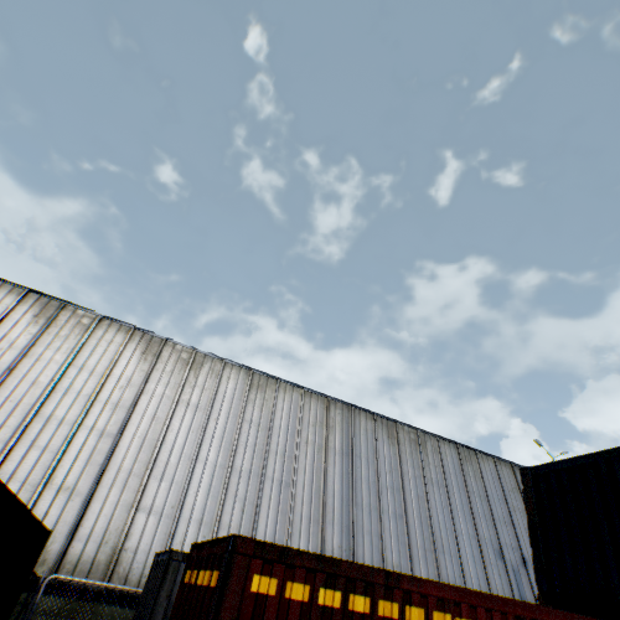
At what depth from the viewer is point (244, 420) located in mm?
17789

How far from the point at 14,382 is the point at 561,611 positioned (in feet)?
56.1

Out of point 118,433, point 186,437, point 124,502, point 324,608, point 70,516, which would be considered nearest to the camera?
point 324,608

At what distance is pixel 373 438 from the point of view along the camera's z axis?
67.3 ft

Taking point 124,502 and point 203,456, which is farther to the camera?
point 203,456

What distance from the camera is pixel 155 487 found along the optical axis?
14.3 metres

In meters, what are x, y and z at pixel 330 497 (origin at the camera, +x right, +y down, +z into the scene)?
(0.91, 8.24, 17.13)

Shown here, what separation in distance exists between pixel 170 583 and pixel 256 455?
8.61m

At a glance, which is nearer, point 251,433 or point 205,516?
point 205,516

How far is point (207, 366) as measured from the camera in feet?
61.9

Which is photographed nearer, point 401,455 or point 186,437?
point 186,437

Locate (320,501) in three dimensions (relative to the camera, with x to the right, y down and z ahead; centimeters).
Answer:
(47, 823, 1680)

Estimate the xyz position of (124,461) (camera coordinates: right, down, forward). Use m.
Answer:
(-6.67, 5.52, 14.46)

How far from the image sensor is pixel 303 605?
15.8 feet

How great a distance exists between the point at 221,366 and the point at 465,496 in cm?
1457

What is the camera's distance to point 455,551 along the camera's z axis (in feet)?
59.5

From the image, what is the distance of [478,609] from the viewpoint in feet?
18.7

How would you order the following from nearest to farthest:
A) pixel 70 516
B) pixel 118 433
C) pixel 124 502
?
pixel 70 516 → pixel 124 502 → pixel 118 433

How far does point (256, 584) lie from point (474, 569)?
17.9m

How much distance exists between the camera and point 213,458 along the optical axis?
52.5 feet

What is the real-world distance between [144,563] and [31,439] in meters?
5.62

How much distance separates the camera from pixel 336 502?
17.1 m

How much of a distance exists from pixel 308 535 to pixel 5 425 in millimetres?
11489
